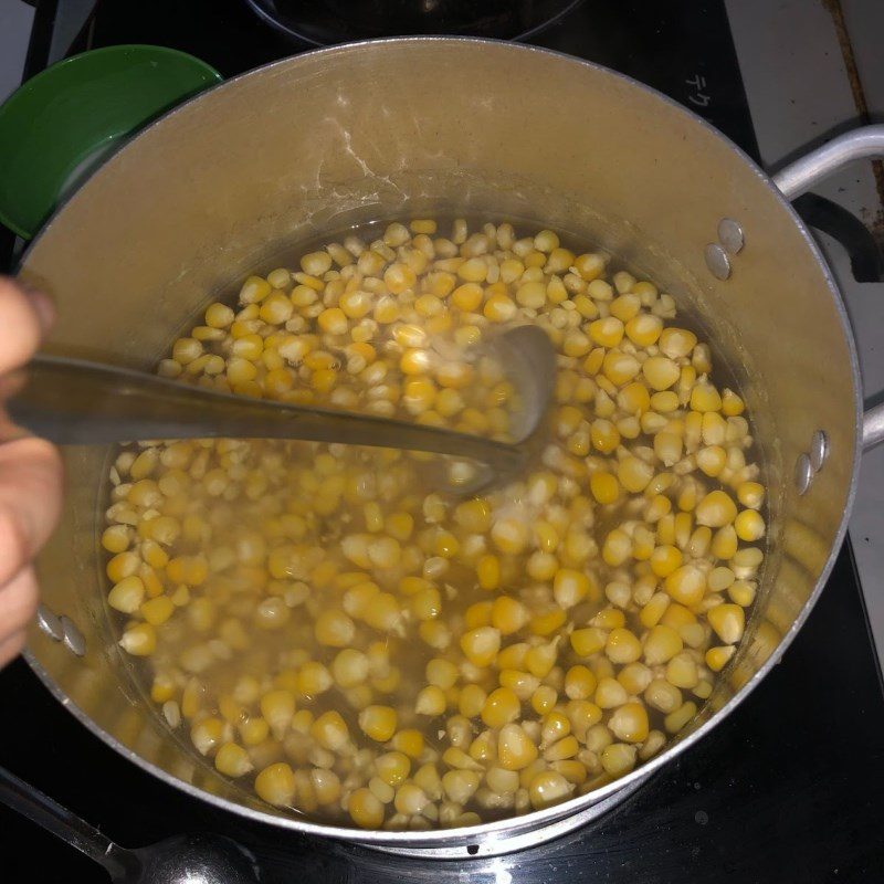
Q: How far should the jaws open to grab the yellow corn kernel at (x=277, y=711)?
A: For the yellow corn kernel at (x=277, y=711), the width is 0.011m.
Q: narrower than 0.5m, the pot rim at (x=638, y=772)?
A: yes
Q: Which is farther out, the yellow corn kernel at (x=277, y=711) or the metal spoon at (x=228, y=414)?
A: Looking at the yellow corn kernel at (x=277, y=711) and the metal spoon at (x=228, y=414), the one further back is the yellow corn kernel.
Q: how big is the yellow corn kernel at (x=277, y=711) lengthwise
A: The overall length of the yellow corn kernel at (x=277, y=711) works out to 0.016m.
